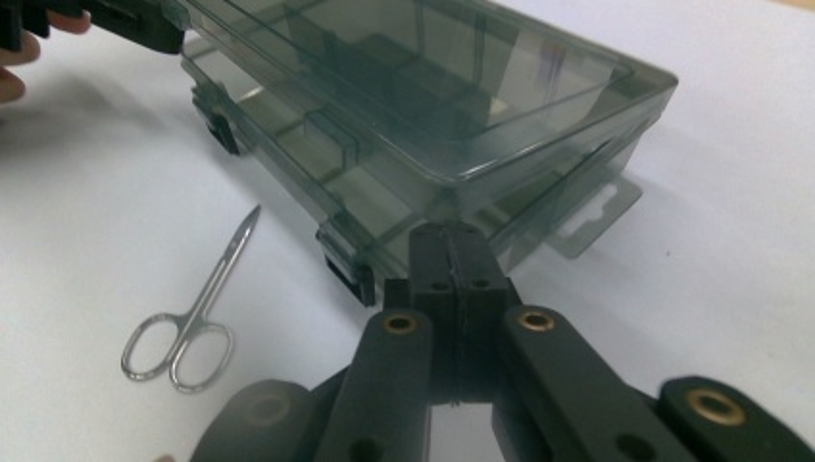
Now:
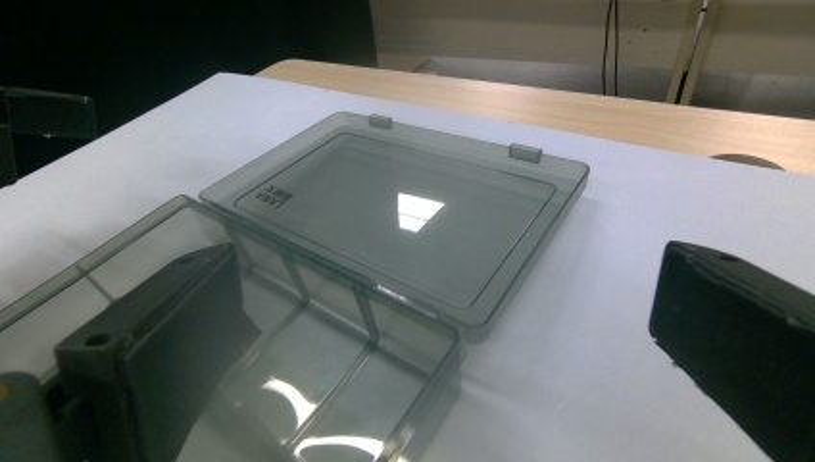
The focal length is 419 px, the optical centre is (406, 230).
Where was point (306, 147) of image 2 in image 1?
out of view
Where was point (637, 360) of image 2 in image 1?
[796, 176]
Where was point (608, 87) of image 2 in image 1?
hidden
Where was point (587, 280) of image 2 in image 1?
[754, 113]
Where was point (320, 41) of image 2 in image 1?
out of view
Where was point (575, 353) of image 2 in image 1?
[734, 162]
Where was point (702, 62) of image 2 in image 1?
out of view
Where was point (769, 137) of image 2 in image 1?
out of view
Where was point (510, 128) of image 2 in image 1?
out of view
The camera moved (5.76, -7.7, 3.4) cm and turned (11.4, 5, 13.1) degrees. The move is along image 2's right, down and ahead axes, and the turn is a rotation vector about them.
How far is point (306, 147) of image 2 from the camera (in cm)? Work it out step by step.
Same point in image 1: out of view, so can't triangulate
Depth ≈ 34.4 cm
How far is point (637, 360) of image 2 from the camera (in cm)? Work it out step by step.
Same point in image 1: (796, 176)
Lens distortion: small
Without the rotation = (796, 176) rotated by (-11.4, -5, -13.1) degrees = (714, 185)
Shift in y = 185 - 360 = -175 px
Pixels from centre = 185 - 230 = -45 px
Depth = (focal length · move down - pixels from centre · move ahead) / shift = (419 · (-7.7) - (-45) · 3.4) / (-175) = (-3226.3 - (-153)) / (-175) = -3073.3 / (-175) = 17.6 cm
